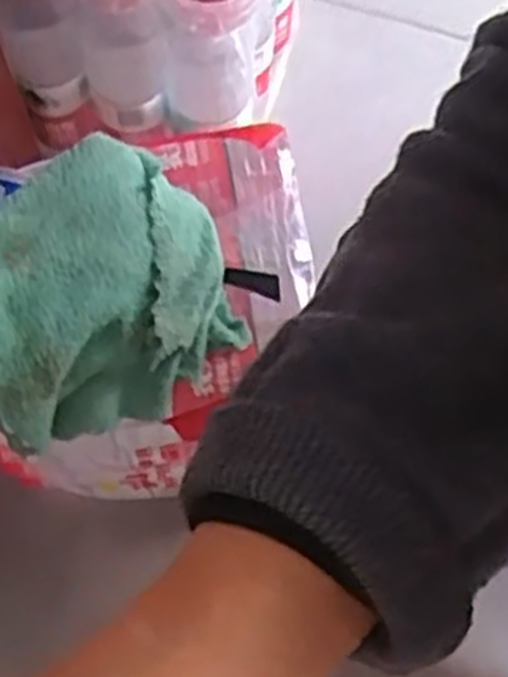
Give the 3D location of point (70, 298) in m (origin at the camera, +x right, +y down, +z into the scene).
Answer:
(-0.092, -0.020, 0.475)

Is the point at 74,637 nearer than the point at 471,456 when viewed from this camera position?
No

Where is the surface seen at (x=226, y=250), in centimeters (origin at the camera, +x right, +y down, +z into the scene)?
(-1.6, -5.0, 54.6)

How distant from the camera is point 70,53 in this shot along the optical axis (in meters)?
0.74

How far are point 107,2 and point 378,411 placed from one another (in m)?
0.47

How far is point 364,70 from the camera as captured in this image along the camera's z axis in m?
0.88

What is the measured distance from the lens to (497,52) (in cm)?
28.5

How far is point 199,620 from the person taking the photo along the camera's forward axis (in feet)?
0.67

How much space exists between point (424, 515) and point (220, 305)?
0.32 m

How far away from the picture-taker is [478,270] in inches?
10.02

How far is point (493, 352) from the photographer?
0.24 metres

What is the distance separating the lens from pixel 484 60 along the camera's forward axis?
0.29 meters

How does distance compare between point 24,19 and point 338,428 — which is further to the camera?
point 24,19

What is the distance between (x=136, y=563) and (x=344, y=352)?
58.7cm

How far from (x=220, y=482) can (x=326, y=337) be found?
4.8 cm

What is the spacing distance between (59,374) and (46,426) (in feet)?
0.12

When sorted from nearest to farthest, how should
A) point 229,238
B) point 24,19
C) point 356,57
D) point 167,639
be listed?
point 167,639, point 229,238, point 24,19, point 356,57

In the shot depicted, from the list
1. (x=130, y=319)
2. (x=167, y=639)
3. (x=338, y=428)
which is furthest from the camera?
(x=130, y=319)

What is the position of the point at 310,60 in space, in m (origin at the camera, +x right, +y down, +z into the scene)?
(0.049, -0.241, 0.853)

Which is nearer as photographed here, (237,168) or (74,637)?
(237,168)

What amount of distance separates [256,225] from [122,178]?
9.2 centimetres

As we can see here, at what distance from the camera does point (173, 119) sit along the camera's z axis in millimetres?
751

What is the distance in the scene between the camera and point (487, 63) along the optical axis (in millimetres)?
286
